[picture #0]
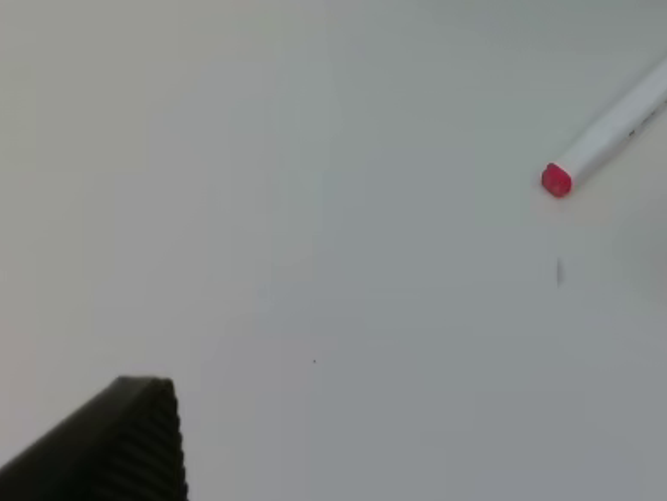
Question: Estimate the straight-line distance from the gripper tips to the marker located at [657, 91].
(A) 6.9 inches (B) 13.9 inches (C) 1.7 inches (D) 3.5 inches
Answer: (B) 13.9 inches

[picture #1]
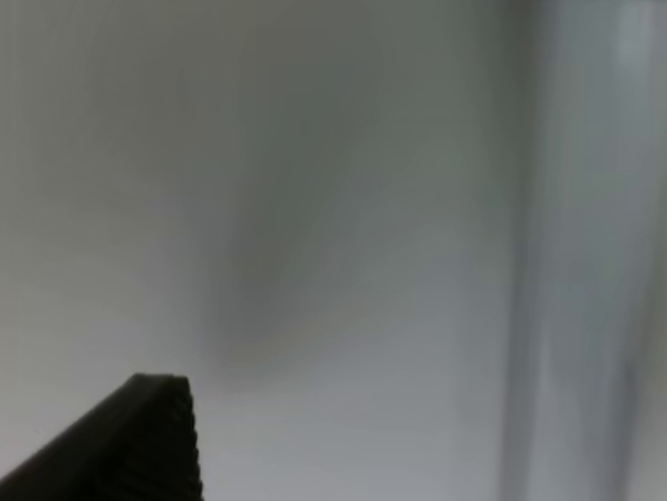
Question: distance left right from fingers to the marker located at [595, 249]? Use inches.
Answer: 0.4 inches to the right.

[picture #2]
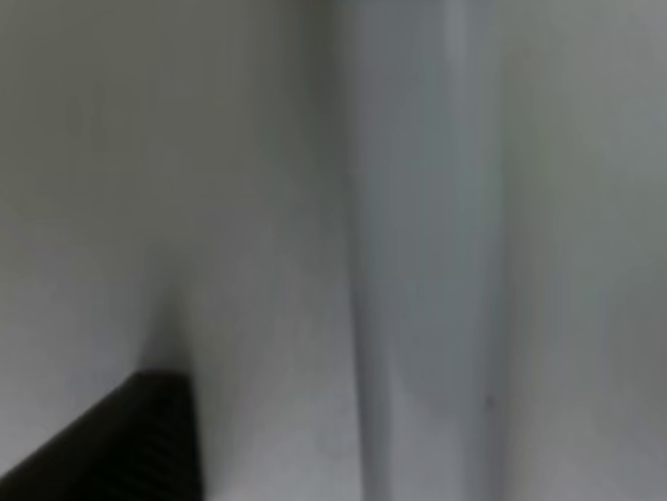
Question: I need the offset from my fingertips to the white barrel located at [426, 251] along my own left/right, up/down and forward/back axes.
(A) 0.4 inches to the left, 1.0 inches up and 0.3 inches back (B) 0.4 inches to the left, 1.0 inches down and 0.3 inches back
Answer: (A) 0.4 inches to the left, 1.0 inches up and 0.3 inches back

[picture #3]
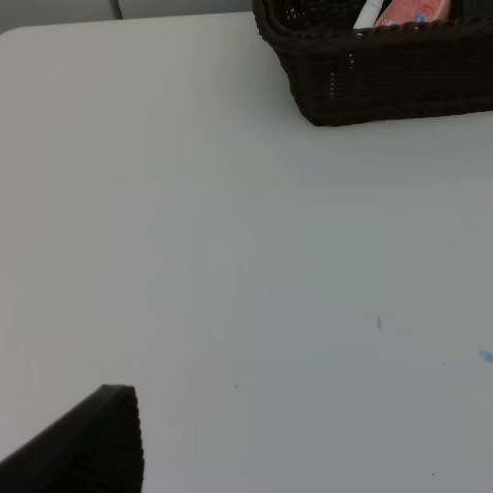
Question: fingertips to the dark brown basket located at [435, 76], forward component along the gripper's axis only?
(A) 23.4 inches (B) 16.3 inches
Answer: (B) 16.3 inches

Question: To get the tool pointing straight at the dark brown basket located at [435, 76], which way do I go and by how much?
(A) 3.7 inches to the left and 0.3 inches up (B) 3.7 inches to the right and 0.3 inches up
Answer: (B) 3.7 inches to the right and 0.3 inches up

